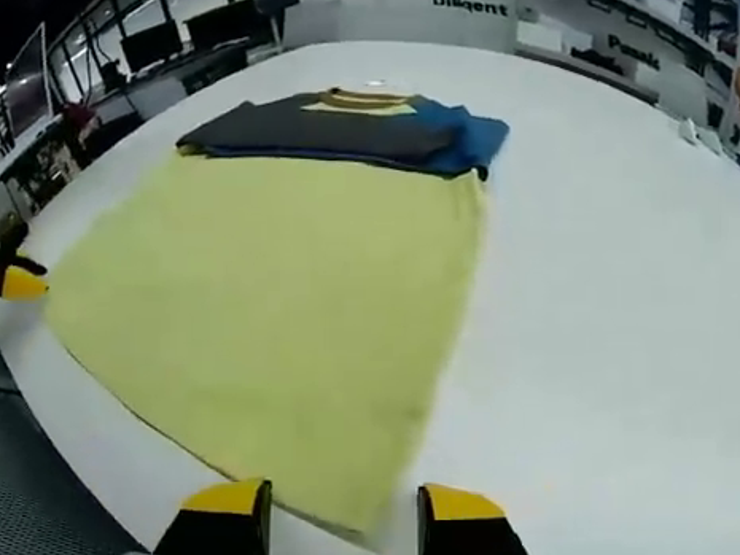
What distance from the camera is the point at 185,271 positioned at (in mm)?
199

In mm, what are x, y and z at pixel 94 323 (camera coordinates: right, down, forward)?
(-193, 24, 177)

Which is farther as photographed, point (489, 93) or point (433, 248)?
point (489, 93)

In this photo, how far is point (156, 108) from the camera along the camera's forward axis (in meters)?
1.739

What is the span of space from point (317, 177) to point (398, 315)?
5.82 inches

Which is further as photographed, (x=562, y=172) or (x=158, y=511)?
(x=562, y=172)

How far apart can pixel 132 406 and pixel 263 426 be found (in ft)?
0.263

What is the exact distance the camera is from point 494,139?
29.4 cm

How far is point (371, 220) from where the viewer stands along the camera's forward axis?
216mm

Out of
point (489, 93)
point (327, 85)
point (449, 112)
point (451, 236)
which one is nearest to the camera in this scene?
point (451, 236)

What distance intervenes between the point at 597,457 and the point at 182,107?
80.1 cm

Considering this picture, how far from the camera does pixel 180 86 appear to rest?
1612mm

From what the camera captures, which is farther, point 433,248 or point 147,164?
point 147,164

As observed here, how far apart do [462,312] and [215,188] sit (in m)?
0.229

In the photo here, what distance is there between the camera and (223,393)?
14.0 cm

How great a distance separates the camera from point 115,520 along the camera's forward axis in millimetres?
92

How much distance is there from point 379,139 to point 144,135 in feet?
1.544

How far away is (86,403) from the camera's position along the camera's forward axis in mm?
136

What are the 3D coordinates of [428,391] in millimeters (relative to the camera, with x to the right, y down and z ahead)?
(26, 48, 137)

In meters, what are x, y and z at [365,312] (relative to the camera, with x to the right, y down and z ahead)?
(-0.002, 0.017, 0.167)

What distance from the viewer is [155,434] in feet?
0.411

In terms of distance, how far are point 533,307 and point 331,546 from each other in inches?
5.90

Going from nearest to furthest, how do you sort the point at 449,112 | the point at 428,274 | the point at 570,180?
the point at 428,274
the point at 570,180
the point at 449,112
